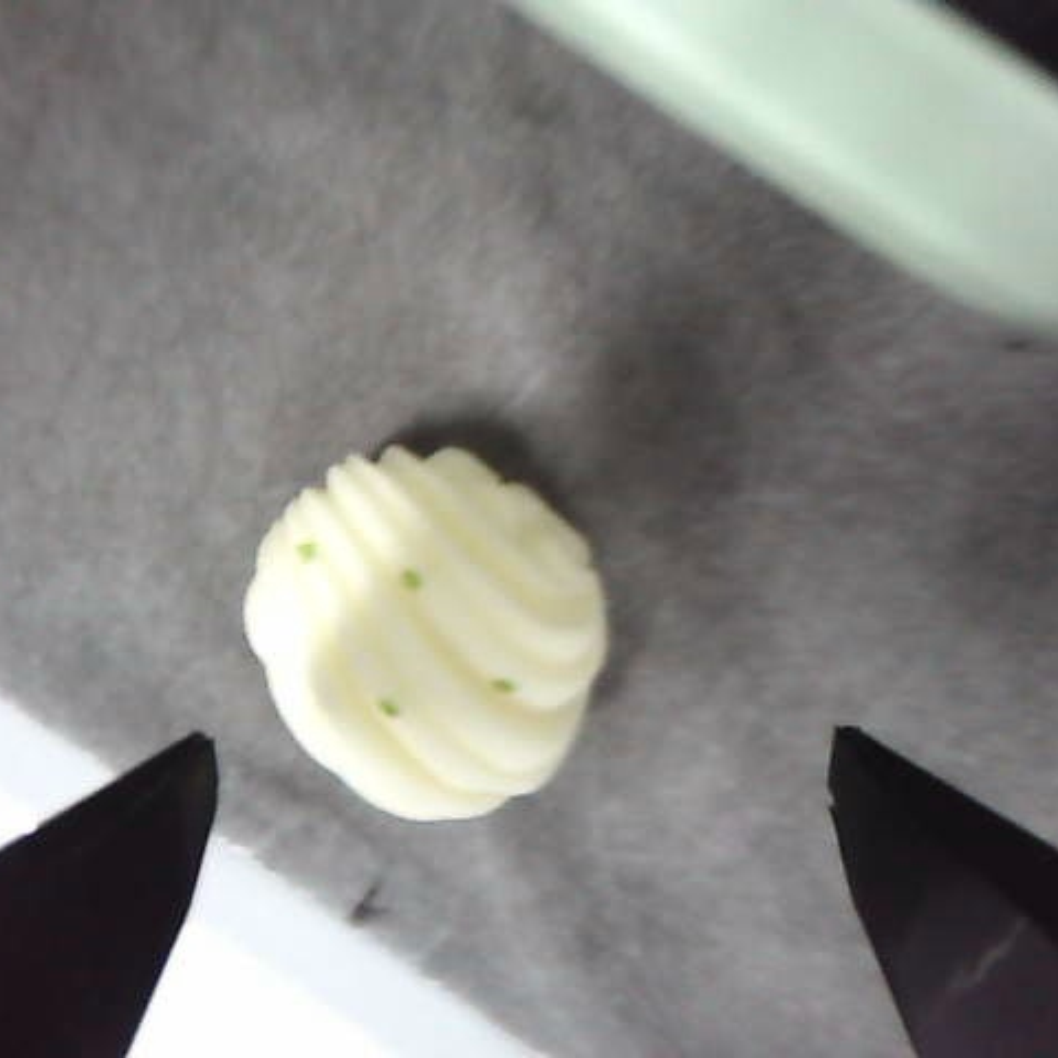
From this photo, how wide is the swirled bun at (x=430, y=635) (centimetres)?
It's about 5.5 cm across.
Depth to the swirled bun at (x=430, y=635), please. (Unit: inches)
Roughly 5.3 in.
